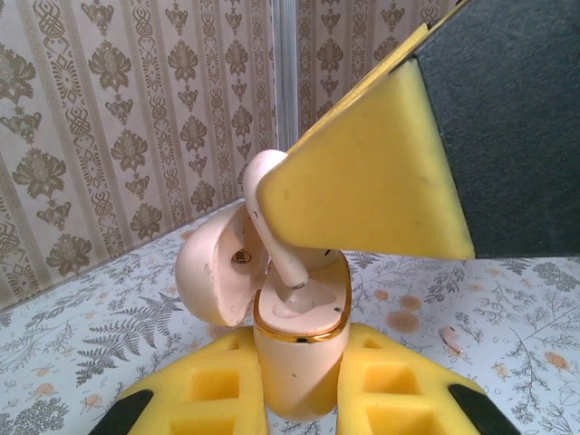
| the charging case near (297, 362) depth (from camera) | 7.6 cm |
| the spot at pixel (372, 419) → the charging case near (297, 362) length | 1.9 cm |
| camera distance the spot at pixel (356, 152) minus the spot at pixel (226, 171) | -74.6 cm |
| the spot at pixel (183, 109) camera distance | 67.4 cm |
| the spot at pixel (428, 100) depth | 5.5 cm |
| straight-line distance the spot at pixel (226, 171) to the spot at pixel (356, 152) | 77.0 cm |
